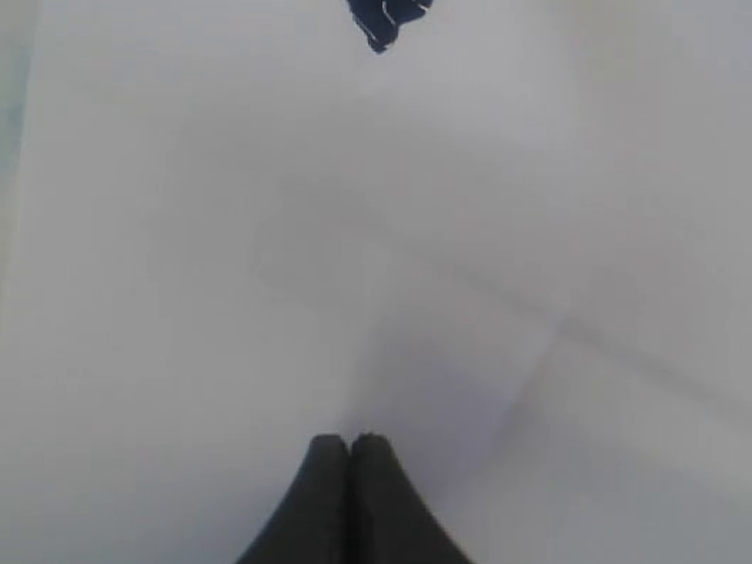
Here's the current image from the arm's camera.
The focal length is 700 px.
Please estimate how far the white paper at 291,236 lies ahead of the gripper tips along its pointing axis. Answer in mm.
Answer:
37
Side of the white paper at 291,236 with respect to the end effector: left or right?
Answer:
left
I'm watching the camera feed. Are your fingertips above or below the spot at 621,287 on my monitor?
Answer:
below
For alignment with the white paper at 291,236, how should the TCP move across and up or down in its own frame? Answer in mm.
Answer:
left by 11 / up by 34
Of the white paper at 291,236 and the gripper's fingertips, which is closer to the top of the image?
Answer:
the white paper at 291,236
